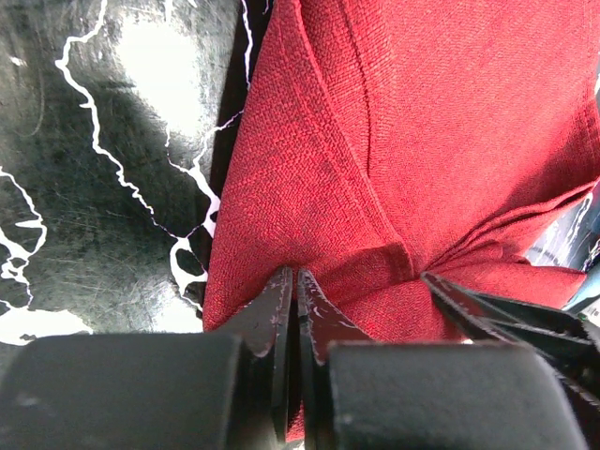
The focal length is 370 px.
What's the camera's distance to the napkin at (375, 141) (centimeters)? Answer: ~14.3 centimeters.
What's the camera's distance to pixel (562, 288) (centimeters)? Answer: ~23.9 centimeters.
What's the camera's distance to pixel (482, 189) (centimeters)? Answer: ~20.6 centimeters.
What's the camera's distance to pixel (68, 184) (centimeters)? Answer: ~9.4 centimeters.
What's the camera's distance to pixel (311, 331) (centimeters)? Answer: ~8.2 centimeters.
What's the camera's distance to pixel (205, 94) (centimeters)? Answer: ~10.2 centimeters.
